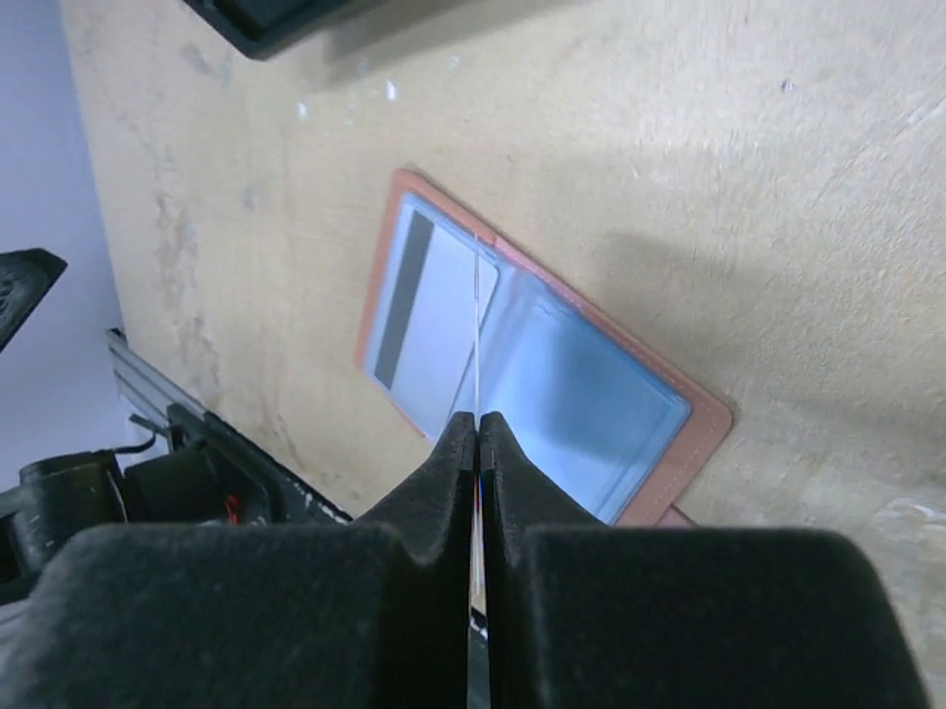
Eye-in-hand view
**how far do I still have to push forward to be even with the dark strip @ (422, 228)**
Still 10.3 centimetres.

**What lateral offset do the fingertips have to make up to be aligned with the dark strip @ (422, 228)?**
Should be 2.3 centimetres left.

